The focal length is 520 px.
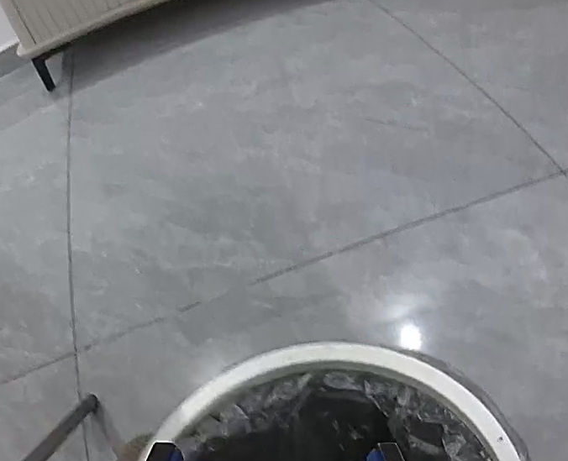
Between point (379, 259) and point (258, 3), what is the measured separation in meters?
0.93

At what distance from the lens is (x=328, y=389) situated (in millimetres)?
311

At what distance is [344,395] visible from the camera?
31.1 cm

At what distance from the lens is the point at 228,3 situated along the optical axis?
1.35 meters

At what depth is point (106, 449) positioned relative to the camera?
57.3cm

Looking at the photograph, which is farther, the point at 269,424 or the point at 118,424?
the point at 118,424

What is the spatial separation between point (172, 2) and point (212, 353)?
3.914 ft

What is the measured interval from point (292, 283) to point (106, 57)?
0.96 meters

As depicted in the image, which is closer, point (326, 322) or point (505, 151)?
point (326, 322)

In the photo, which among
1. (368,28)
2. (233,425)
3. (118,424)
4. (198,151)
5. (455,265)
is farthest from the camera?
(368,28)

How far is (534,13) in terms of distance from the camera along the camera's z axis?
1102 mm

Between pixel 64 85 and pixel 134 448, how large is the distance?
1.06 metres

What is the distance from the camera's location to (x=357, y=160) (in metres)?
0.82

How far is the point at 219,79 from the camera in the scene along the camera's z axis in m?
1.08

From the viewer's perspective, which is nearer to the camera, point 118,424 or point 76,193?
point 118,424

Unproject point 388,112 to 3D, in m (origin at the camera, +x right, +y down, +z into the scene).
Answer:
(0.184, -0.215, 0.899)

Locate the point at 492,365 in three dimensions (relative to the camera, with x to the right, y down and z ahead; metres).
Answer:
(0.245, 0.150, 0.554)

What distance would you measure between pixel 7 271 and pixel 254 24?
2.686ft

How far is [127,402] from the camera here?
24.09 inches

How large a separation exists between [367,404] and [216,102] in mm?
824

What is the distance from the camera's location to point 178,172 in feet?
2.94

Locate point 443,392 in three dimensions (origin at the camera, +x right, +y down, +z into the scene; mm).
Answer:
(95, 93, 286)

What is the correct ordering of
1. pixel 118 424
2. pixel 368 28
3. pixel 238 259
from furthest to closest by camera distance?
pixel 368 28 > pixel 238 259 > pixel 118 424
